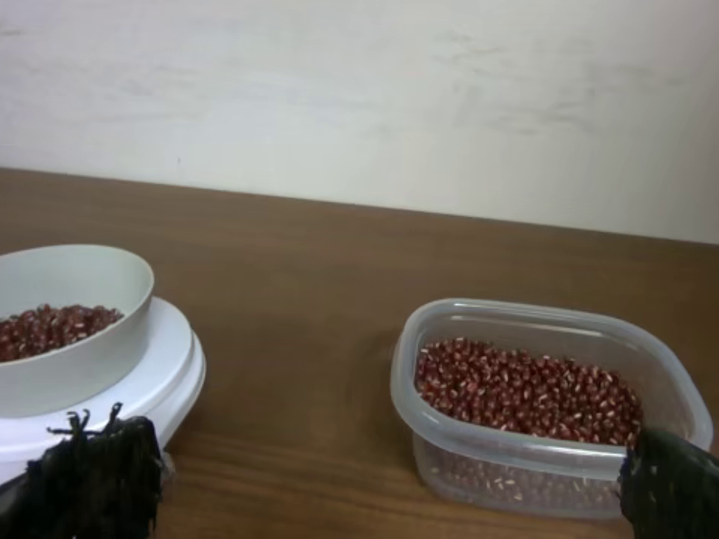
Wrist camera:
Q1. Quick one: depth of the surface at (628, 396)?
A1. Approximately 28.3 centimetres

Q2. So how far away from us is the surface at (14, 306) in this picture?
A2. Approximately 32.4 centimetres

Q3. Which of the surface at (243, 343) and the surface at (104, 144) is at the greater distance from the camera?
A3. The surface at (104, 144)

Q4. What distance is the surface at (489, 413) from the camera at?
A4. Approximately 26.5 centimetres

